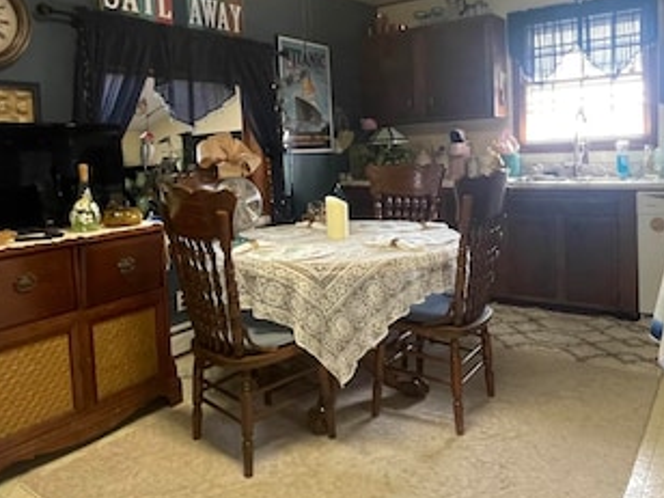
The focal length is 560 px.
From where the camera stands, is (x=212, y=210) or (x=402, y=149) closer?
(x=212, y=210)

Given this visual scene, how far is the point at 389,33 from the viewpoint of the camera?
4568 mm

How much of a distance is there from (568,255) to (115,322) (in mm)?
2890

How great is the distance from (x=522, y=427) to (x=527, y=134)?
2.72 metres

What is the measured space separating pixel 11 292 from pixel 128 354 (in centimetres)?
62

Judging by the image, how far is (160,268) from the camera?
2741 millimetres

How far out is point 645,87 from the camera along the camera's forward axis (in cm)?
388

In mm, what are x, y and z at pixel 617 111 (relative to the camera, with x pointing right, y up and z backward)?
(2157, 1056, -4036)

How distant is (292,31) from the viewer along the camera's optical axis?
4.07m

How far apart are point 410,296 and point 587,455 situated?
0.91m

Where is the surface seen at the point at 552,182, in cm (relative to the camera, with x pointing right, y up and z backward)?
(157, 49, -388)

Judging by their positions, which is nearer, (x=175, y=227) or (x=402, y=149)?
(x=175, y=227)

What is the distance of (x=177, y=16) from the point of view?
10.7ft

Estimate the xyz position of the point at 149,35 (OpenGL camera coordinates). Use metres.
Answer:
(-1.01, 1.21, -3.08)

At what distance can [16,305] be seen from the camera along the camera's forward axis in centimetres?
223

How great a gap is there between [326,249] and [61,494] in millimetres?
1323

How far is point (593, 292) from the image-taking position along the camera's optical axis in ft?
12.5

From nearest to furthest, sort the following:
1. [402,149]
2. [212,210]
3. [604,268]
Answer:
[212,210] → [604,268] → [402,149]

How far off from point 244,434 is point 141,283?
2.89 feet

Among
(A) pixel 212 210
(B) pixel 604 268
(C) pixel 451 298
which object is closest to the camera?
(A) pixel 212 210

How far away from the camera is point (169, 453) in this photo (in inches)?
97.2

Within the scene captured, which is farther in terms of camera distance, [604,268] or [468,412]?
[604,268]

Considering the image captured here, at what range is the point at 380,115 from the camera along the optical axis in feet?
15.7
